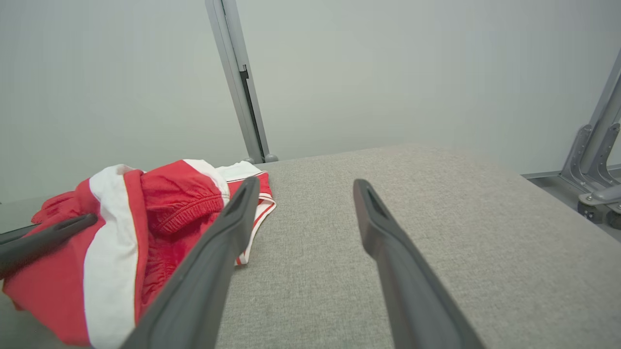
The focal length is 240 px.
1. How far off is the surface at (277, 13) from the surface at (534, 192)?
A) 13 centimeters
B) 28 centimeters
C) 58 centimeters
C)
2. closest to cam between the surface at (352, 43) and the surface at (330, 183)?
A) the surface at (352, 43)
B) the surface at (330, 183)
B)
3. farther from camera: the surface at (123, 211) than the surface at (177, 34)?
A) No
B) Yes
A)
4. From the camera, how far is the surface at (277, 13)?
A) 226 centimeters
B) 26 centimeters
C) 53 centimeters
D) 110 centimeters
C)
